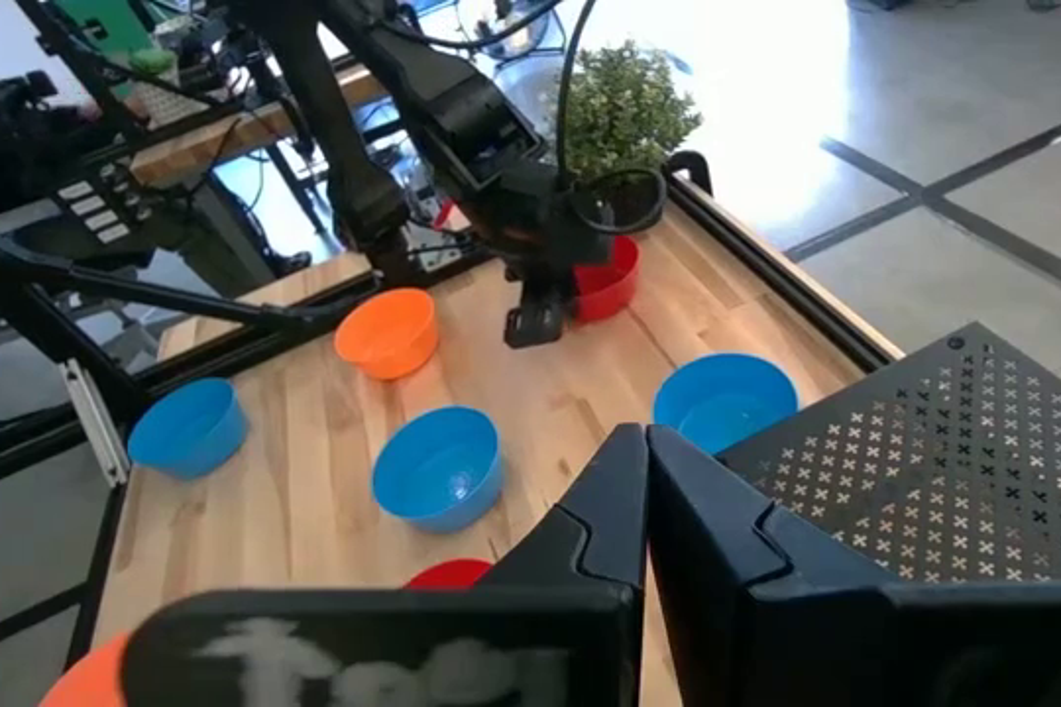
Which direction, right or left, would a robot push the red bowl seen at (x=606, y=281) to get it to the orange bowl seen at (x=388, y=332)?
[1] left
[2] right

[1]

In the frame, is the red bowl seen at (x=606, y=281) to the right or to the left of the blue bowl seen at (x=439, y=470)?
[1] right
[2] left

[1]

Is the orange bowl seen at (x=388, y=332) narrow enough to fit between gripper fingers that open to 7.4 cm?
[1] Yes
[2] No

[2]

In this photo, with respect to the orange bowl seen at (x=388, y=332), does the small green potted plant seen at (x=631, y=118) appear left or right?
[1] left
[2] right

[2]

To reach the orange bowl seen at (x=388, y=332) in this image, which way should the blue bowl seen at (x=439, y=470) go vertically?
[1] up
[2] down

[1]

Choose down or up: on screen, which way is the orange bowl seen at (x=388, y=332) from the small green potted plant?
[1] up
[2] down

[2]

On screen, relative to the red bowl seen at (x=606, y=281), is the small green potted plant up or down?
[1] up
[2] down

[1]

